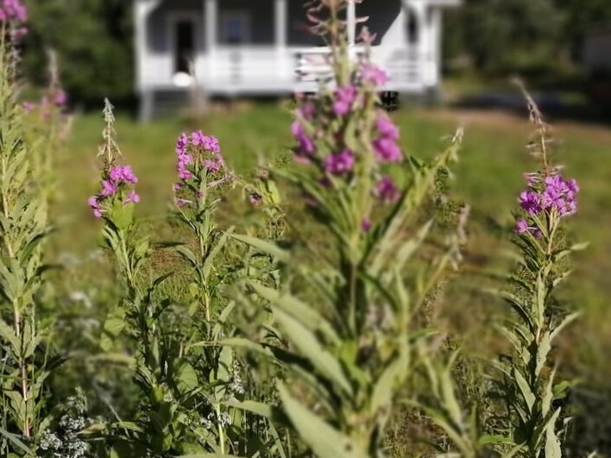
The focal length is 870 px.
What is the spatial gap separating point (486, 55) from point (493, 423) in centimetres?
4260

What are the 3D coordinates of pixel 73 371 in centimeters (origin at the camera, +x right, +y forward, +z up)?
(-94, 351, -58)

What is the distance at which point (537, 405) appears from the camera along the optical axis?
226 centimetres

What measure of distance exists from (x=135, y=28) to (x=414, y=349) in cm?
2371

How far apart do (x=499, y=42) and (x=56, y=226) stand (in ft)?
138

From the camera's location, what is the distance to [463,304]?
4833 millimetres

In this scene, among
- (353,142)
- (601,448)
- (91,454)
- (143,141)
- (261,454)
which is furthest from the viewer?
(143,141)

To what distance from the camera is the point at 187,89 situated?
2189 centimetres

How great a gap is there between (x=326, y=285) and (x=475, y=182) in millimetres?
9980

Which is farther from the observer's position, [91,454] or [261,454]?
[91,454]

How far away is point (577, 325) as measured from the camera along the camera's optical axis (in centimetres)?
565

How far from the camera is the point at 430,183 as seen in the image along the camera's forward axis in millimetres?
1475

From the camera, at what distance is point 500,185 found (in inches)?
435

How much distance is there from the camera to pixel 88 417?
2.74m

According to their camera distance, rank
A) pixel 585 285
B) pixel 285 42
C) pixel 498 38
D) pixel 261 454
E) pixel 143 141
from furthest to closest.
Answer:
pixel 498 38
pixel 285 42
pixel 143 141
pixel 585 285
pixel 261 454

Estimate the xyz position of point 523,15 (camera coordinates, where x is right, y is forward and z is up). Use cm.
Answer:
(1083, 4404, 1066)

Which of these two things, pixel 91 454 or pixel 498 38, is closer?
pixel 91 454

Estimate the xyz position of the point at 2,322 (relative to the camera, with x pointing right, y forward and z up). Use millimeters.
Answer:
(-856, 2411, -265)

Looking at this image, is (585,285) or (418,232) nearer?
(418,232)

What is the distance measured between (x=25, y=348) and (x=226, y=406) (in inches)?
25.4

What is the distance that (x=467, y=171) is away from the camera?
11909 mm

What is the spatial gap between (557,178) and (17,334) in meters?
1.55

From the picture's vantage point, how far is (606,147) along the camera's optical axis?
51.6 feet
